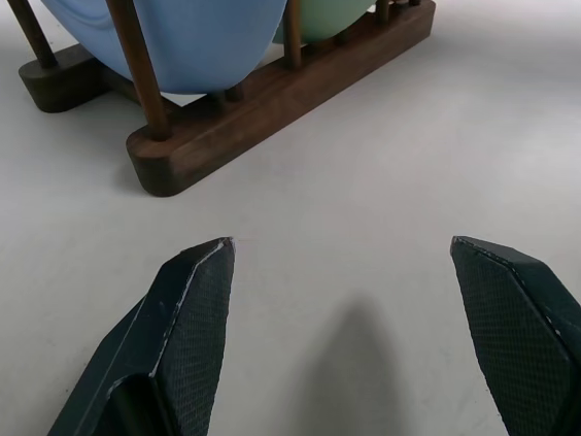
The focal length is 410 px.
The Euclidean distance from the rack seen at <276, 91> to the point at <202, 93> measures 36 millimeters.
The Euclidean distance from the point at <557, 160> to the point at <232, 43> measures 151 millimeters.
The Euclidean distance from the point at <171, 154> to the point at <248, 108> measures 42 millimeters.
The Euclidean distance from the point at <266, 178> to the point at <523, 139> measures 125 millimeters.
